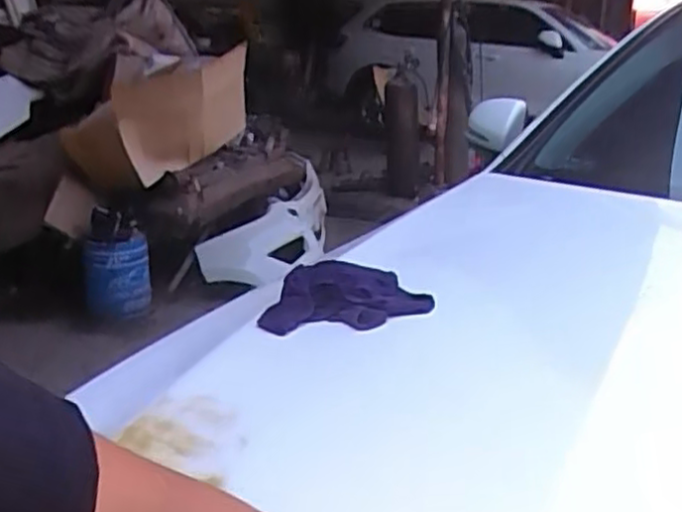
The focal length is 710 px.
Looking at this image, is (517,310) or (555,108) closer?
(517,310)

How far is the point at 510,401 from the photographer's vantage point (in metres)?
1.347

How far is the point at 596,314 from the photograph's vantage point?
4.095 ft

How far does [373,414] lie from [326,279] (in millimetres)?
624

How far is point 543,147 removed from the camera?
5.713 ft

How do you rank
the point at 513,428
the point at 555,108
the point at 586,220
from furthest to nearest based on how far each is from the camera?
the point at 555,108 → the point at 513,428 → the point at 586,220

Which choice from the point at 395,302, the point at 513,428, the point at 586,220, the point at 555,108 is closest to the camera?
the point at 395,302

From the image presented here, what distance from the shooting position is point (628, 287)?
1.212 m

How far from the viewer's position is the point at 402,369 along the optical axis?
1361 millimetres

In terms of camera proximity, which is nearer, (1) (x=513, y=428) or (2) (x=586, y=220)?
(2) (x=586, y=220)

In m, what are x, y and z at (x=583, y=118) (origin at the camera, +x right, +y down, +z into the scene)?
(0.594, -0.336, 1.725)

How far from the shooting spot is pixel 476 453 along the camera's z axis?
1384 millimetres

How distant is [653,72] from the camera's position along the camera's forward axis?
5.639 feet

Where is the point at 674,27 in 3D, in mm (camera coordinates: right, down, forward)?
(824, -564, 1730)

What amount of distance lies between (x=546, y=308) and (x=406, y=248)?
0.282 m

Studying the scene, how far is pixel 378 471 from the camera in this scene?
148.5 cm

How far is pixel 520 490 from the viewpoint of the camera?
137.7 cm

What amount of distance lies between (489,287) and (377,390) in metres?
0.316

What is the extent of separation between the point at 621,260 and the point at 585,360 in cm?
20.4

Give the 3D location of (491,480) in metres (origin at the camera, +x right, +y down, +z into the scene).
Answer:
(0.296, 0.442, 1.393)

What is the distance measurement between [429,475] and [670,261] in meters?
0.625

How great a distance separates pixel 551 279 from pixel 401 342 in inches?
11.74

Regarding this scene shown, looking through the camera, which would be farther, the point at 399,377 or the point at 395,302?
the point at 399,377
